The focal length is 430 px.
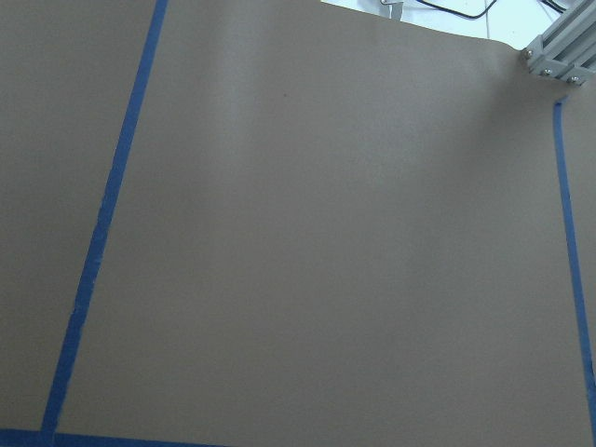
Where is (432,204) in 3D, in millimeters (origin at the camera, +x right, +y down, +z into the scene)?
(116, -19, 375)

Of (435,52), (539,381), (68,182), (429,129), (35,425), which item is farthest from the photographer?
(435,52)

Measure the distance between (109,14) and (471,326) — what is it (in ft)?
1.302

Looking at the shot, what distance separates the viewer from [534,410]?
0.333 meters

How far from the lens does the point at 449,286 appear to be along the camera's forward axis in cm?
35.3

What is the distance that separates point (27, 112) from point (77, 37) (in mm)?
78

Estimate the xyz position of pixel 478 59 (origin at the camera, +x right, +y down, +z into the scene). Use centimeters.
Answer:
(18.4, -17.1, 44.2)

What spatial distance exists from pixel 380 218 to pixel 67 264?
23.7 cm

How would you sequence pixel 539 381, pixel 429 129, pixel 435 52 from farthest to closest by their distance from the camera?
pixel 435 52
pixel 429 129
pixel 539 381

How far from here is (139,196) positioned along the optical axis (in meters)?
0.323

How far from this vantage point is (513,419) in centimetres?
32.7

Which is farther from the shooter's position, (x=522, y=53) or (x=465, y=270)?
(x=522, y=53)

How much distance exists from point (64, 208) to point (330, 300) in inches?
8.01

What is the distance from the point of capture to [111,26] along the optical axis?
36.4cm

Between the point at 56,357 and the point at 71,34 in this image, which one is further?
the point at 71,34

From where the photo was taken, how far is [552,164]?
419mm

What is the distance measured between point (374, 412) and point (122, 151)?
0.268 meters

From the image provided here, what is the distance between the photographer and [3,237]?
0.294 m

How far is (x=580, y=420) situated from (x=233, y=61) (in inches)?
16.04

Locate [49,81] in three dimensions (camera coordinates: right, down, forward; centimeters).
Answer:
(-19.4, -11.3, 33.6)

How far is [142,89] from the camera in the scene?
1.151 ft

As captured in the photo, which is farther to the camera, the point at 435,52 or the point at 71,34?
the point at 435,52

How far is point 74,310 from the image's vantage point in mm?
288
